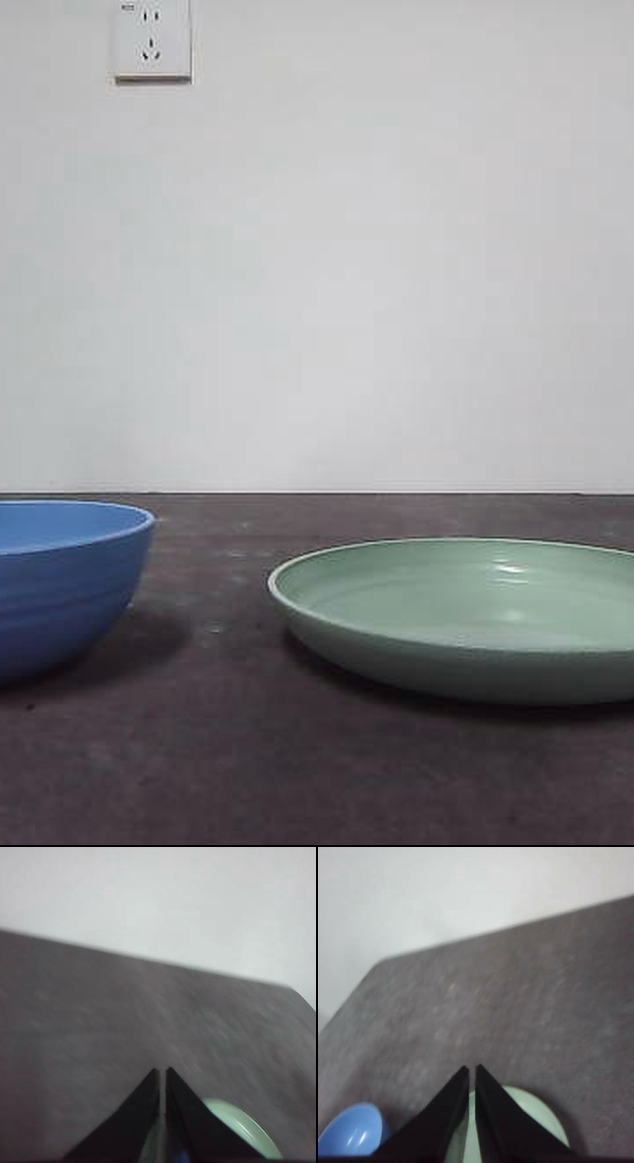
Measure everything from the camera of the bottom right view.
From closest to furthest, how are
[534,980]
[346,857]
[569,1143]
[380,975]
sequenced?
[569,1143] < [534,980] < [346,857] < [380,975]

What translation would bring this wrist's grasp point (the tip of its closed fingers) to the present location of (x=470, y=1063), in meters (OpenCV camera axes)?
(-0.008, 0.069, 0.375)

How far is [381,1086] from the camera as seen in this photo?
567 millimetres

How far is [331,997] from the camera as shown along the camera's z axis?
1153 mm

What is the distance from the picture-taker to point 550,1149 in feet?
0.224

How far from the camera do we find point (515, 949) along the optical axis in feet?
2.208

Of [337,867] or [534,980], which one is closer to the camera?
[534,980]

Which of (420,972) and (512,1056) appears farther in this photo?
(420,972)

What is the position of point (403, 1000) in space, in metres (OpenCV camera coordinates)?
(-0.187, -0.013, 0.760)

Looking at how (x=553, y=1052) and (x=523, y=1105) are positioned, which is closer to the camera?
(x=523, y=1105)

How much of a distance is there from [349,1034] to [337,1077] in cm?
14.2

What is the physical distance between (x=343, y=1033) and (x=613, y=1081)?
0.672 m

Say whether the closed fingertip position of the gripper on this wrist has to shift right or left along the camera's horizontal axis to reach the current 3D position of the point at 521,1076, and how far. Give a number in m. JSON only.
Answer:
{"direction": "right", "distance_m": 0.067}

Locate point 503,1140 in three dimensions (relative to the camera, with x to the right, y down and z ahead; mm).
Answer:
(7, 32, 72)

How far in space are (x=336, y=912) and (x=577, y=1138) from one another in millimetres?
924

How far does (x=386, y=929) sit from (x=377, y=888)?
0.145m

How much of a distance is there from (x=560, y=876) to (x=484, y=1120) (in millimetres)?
621

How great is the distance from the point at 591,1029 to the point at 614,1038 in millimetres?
33

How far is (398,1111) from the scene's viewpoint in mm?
503

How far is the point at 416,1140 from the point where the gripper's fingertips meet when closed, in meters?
0.054

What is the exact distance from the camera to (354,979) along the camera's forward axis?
1168 millimetres

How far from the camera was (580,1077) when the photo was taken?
15.31 inches

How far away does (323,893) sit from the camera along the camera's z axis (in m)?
0.881

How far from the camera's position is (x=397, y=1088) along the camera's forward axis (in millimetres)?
542

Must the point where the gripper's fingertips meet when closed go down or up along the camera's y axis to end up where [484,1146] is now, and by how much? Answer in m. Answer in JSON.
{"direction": "down", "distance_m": 0.019}

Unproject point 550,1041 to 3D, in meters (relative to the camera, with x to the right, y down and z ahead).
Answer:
(0.113, 0.055, 0.450)

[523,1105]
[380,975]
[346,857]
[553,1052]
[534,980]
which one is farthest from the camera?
[380,975]
